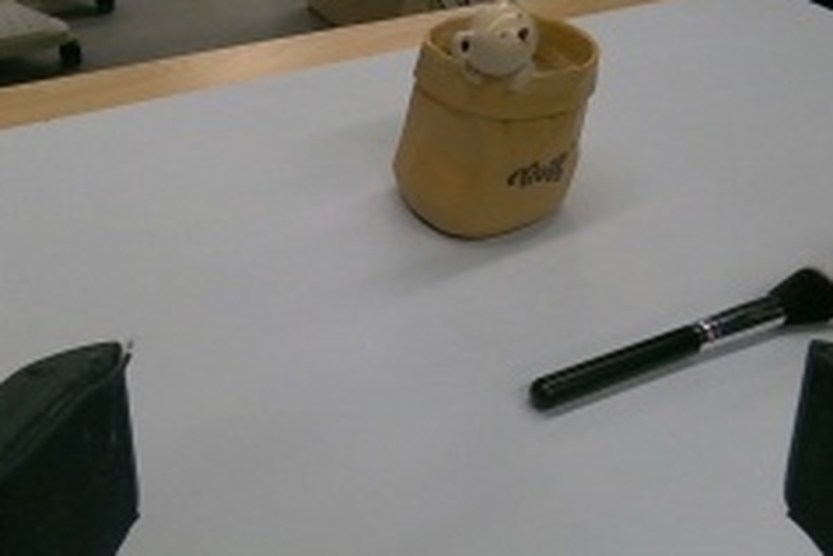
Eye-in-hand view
Measured across, the cup @ column 498, row 131 comes to 7 cm.
In camera coordinates, the cup @ column 498, row 131 has a depth of 31 cm.
The range from the camera to the brush @ column 670, row 344 is 29 cm.
